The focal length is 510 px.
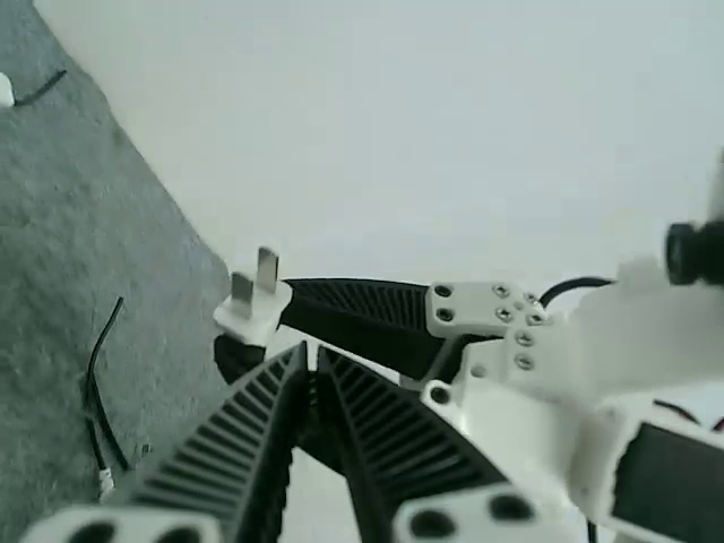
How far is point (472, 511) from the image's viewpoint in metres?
0.07

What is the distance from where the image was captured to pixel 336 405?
104 mm

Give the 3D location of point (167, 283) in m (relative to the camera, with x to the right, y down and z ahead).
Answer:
(-0.209, 0.010, 0.558)

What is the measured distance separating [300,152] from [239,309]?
1.339 ft

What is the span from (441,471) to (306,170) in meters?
0.51

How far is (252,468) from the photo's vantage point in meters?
0.09

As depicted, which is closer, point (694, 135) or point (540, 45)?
point (540, 45)

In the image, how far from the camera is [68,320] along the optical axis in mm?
361

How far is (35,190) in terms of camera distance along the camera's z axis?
35.6cm

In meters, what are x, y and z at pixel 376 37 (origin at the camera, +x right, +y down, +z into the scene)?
(0.014, -0.207, 0.448)

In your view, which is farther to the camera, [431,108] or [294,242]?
[294,242]

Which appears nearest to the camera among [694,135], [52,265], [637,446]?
[637,446]

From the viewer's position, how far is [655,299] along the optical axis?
142 millimetres

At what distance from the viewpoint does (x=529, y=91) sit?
50.3 centimetres

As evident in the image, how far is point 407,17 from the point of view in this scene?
43.6 cm

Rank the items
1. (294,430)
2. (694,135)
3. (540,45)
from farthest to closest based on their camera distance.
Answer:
(694,135)
(540,45)
(294,430)

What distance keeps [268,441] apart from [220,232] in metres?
0.56

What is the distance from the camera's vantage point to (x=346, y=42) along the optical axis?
1.472 feet

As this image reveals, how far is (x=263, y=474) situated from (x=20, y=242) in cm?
31.7

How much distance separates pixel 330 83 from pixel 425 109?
0.325ft

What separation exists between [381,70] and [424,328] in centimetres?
36.7

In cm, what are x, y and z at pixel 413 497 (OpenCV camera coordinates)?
(0.8, 3.5, 8.1)

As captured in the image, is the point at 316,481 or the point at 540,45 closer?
the point at 540,45
